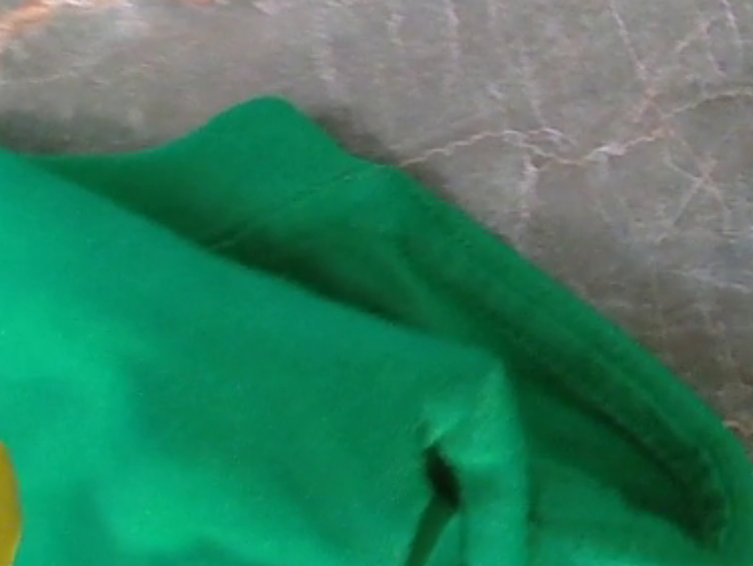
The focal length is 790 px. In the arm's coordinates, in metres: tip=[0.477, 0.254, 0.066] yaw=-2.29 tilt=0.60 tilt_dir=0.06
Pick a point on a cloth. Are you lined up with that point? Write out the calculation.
Cloth: at (313, 430)
Spot straight below the gripper: (412, 478)
Gap right in the image ≈ -0.010 m
Gap up in the image ≈ 0.006 m
Image right, in the arm's axes = (cos(yaw), sin(yaw)) = (cos(-2.29), sin(-2.29)) = (-0.659, -0.752)
Image up, in the arm's axes = (-sin(yaw), cos(yaw)) = (0.752, -0.659)
Move = gap right × image right + gap up × image up = -0.010 × (-0.659, -0.752) + 0.006 × (0.752, -0.659) = (0.011, 0.004) m
Goal = tip + move = (0.477, 0.254) + (0.011, 0.004) = (0.488, 0.258) m
Distance to move = √(0.011² + 0.004²) = 0.012 m
Lined up (within 0.02 m)? 0.012 < 0.02, so yes
